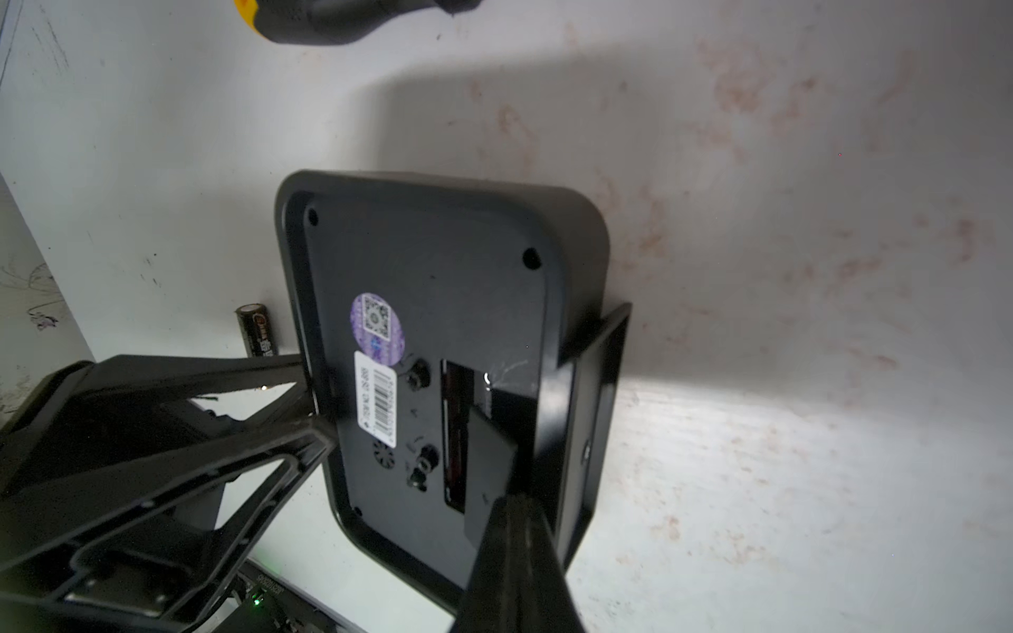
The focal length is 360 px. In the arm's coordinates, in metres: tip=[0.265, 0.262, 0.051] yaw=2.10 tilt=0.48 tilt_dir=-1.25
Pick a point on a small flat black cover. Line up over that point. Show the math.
Small flat black cover: at (490, 465)
Spot straight below the gripper: (568, 417)
Error right in the image ≈ -0.007 m
Error up in the image ≈ 0.011 m (measured in the arm's xy plane; from this camera angle, the point appears below the landing spot)
Image right, in the arm's axes = (cos(yaw), sin(yaw)) = (cos(2.10), sin(2.10)) = (-0.505, 0.863)
Image up, in the arm's axes = (-sin(yaw), cos(yaw)) = (-0.863, -0.505)
Move = error right × image right + error up × image up = -0.007 × (-0.505, 0.863) + 0.011 × (-0.863, -0.505) = (-0.006, -0.012) m
Target = tip + move = (0.265, 0.262) + (-0.006, -0.012) = (0.259, 0.250) m
Length of the move = √((-0.006)² + (-0.012)²) = 0.013 m
Lined up before moving (within 0.02 m)? 0.013 < 0.02, so yes
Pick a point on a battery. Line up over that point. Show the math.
Battery: at (254, 327)
Spot straight below the gripper: (568, 417)
Error right in the image ≈ -0.185 m
Error up in the image ≈ 0.001 m
Image right, in the arm's axes = (cos(yaw), sin(yaw)) = (cos(2.10), sin(2.10)) = (-0.505, 0.863)
Image up, in the arm's axes = (-sin(yaw), cos(yaw)) = (-0.863, -0.505)
Move = error right × image right + error up × image up = -0.185 × (-0.505, 0.863) + 0.001 × (-0.863, -0.505) = (0.093, -0.160) m
Target = tip + move = (0.265, 0.262) + (0.093, -0.160) = (0.358, 0.102) m
Length of the move = √(0.093² + (-0.160)²) = 0.185 m
Lined up before moving (within 0.02 m)? 0.185 ≥ 0.02, so no
